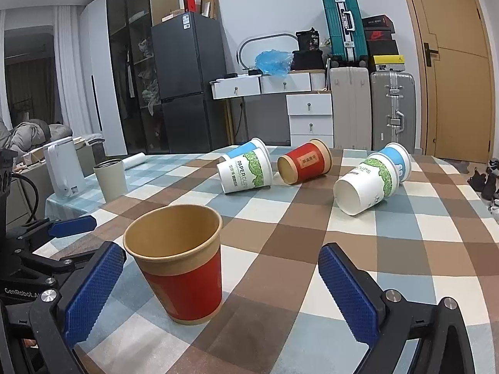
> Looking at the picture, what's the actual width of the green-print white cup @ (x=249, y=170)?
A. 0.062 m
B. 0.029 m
A.
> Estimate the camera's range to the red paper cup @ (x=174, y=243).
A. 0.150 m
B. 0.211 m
B.
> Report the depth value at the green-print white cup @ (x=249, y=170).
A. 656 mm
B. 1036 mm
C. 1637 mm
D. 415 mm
D.
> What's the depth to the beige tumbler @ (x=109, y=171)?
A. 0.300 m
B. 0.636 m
B.
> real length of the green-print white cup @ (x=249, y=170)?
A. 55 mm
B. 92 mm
B.
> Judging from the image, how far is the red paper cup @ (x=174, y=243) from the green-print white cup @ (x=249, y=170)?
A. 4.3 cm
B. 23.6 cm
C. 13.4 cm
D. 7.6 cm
B.
